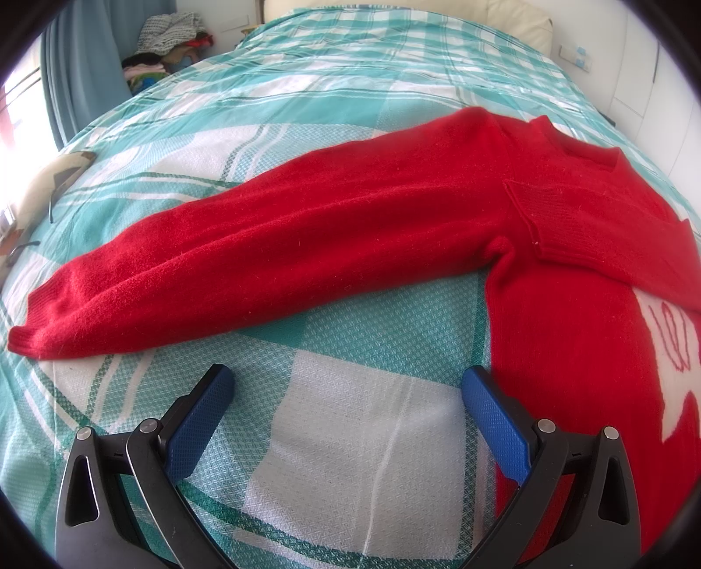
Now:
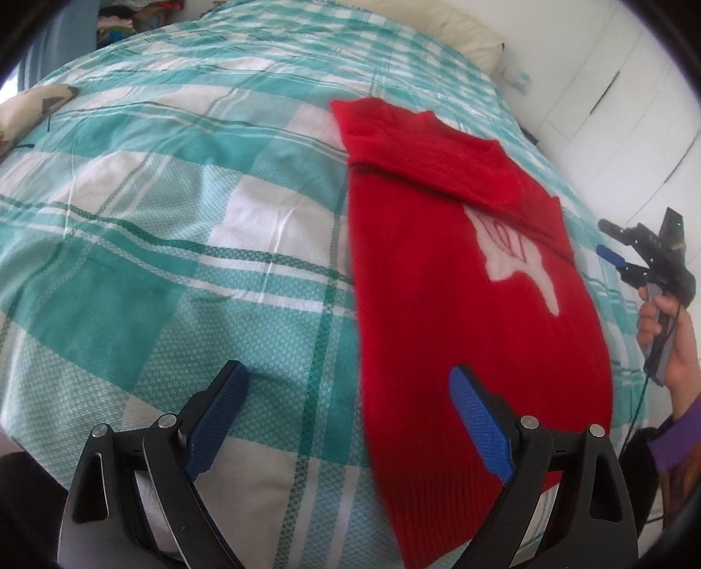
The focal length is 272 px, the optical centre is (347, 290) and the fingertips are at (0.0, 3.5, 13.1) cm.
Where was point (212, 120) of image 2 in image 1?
[232, 187]
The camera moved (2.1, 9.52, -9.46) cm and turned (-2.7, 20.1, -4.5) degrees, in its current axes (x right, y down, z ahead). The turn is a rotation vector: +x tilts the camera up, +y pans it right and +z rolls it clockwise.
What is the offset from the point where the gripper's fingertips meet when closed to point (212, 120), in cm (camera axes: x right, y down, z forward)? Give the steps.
Match in image 1: (232, 187)
Lens distortion: too large to triangulate
Depth ≈ 20.9 cm
Right of the camera ≈ -13.7 cm
Down from the camera ≈ -17.3 cm
From the fingertips = (right, down, depth) - fingertips = (-13.7, -17.3, 20.9) - (0.0, 3.5, 13.1) = (-13.7, -20.8, 7.8) cm
Between the fingers? no
